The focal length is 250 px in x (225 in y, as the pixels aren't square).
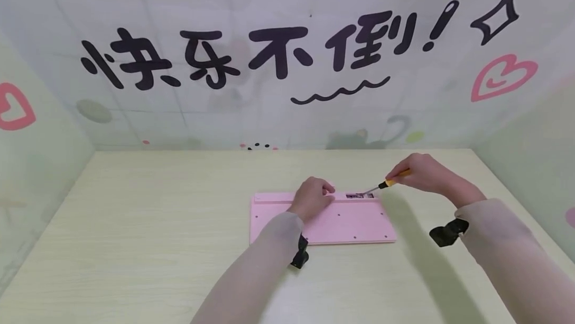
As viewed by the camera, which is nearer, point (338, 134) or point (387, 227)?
point (387, 227)

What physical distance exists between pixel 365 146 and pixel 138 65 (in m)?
0.525

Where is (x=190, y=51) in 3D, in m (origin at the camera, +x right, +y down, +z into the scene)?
(-0.159, -0.200, 0.404)

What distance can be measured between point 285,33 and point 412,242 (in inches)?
18.53

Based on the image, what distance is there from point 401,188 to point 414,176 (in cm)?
15.8

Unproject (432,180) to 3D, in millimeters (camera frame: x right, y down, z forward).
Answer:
(219, 32, 375)

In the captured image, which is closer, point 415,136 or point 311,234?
point 311,234

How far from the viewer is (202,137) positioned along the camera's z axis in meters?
0.579

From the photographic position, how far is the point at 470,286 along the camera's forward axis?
425mm

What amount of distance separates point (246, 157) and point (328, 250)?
1.005 feet

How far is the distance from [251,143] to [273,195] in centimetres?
17.7

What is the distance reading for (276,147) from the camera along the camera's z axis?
63.2 cm

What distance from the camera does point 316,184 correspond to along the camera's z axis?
458mm

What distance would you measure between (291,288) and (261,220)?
0.140 m

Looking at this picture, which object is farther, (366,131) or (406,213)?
(366,131)

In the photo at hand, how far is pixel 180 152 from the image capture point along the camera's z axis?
616mm

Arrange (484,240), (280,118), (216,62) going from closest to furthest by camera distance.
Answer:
(484,240)
(216,62)
(280,118)

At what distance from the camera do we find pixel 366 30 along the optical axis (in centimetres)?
39.8

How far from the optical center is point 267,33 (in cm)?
38.9

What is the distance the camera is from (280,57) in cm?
42.5

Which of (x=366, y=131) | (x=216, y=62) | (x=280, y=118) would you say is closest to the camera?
(x=216, y=62)

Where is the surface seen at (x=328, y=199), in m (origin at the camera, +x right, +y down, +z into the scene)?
(0.081, 0.082, 0.486)

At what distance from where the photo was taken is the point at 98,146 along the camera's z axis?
1.897 ft
